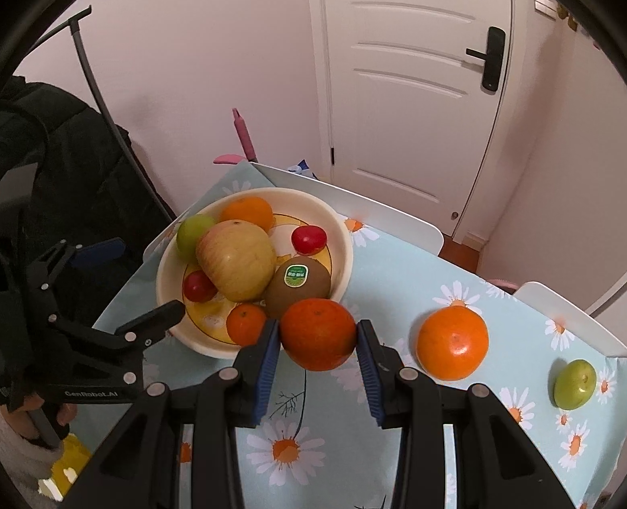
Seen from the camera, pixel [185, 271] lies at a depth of 250 mm.
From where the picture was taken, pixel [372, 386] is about 78 mm away.
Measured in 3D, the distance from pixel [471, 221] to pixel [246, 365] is 1291 mm.
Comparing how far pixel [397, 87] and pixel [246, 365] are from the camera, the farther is pixel [397, 87].
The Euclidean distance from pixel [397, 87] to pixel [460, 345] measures 1043 mm.
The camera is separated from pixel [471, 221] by 1056 mm.
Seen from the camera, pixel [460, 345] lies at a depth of 144 mm.
